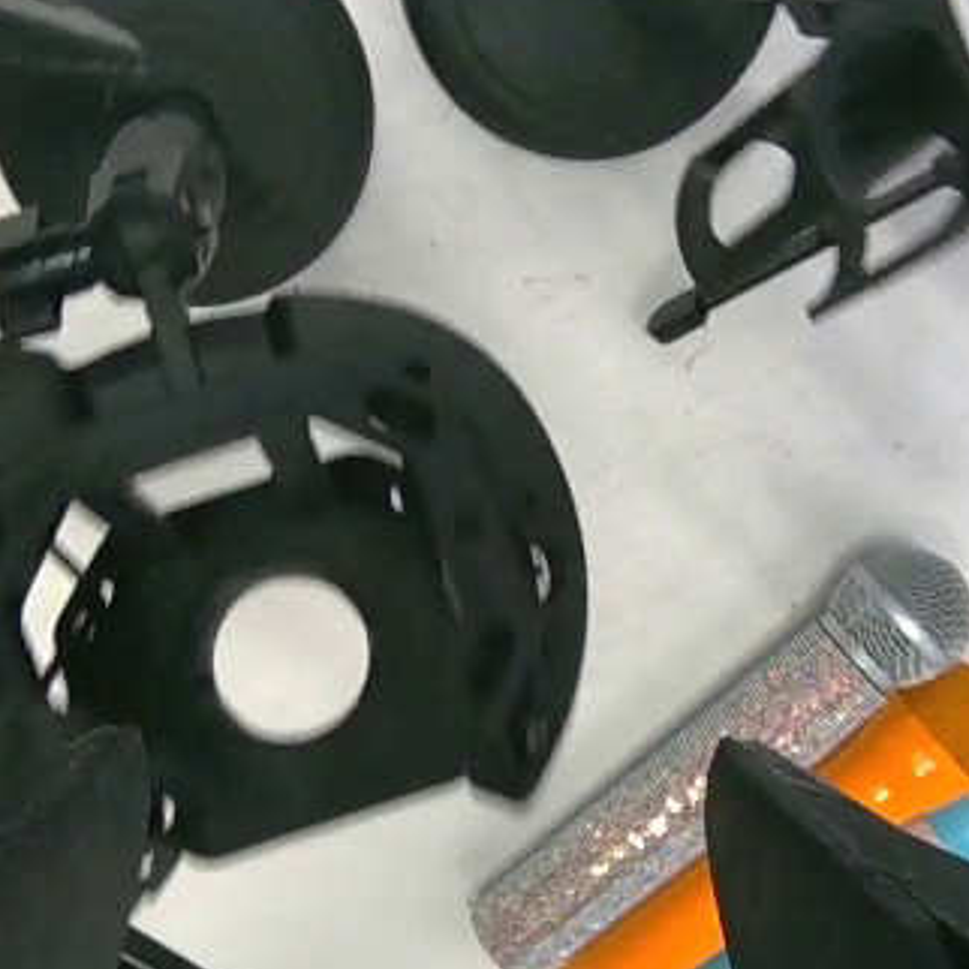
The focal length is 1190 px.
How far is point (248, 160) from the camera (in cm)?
34.5
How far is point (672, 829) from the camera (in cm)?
46.5
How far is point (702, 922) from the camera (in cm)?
49.5
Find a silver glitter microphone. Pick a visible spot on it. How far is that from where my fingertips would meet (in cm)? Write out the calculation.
Where the fingertips would meet: pixel (425, 753), depth ≈ 14.9 cm
Silver glitter microphone: pixel (898, 621), depth ≈ 42.2 cm
Ahead = object depth − fingertip depth = 42.2 − 14.9 = 27.3 cm
Right of the fingertips ≈ 16.4 cm
Down from the fingertips ≈ -1.2 cm
Distance = √(ahead² + right² + down²) = √(27.3² + 16.4² + (-1.2)²) = 31.9 cm
